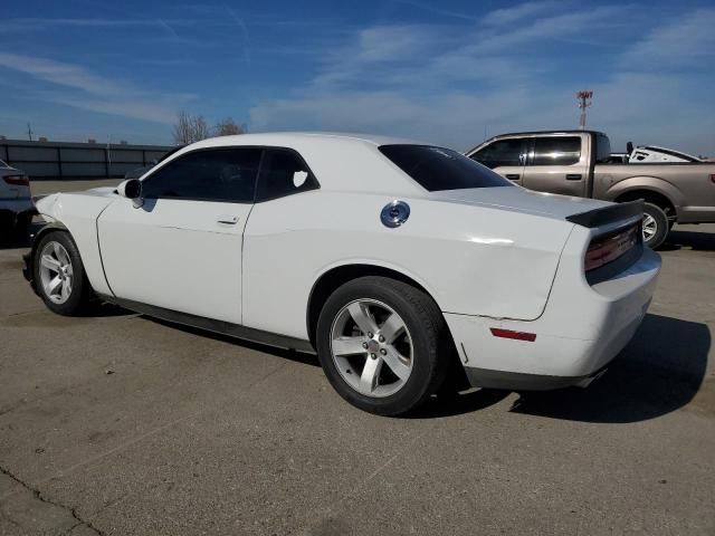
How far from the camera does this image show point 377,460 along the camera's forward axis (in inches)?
110

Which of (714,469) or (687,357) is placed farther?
(687,357)

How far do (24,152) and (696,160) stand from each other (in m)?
31.9

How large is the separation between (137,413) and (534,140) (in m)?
8.10

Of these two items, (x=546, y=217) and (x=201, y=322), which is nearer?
(x=546, y=217)

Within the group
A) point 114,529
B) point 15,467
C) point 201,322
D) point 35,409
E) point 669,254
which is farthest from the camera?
point 669,254

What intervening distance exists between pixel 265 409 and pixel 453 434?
3.41 feet

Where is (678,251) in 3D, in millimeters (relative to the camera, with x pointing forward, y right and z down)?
(9469, 5089, -257)

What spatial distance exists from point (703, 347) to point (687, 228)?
9448 mm

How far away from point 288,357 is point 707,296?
4.58 meters

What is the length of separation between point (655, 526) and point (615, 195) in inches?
313

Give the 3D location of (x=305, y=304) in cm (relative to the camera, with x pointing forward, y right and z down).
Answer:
(344, -30, 21)

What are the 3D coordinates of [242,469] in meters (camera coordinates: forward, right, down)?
(2.69, -0.52, 0.91)

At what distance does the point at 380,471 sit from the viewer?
8.85ft

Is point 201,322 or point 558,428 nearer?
point 558,428

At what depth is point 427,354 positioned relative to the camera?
117 inches

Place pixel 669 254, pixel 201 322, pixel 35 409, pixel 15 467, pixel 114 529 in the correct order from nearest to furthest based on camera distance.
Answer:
pixel 114 529 < pixel 15 467 < pixel 35 409 < pixel 201 322 < pixel 669 254

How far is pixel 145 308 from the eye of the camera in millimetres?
4344

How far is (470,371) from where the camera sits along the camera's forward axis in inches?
118

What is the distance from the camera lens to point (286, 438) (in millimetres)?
2994

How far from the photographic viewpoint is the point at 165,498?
8.07 ft

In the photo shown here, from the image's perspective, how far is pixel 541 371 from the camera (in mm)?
2789

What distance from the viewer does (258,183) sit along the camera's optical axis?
3.73 metres
